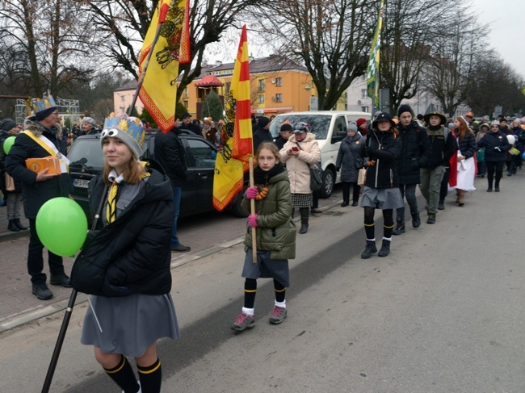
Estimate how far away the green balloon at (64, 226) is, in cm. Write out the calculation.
Endpoints: (62, 197), (62, 257)
Real span ~ 32.4 cm
Span in the image = 257 - 197 = 60 px
Focal length ~ 460 px
Distance = focal length * real span / span in the image = 460 * 32.4 / 60 = 248.4 cm
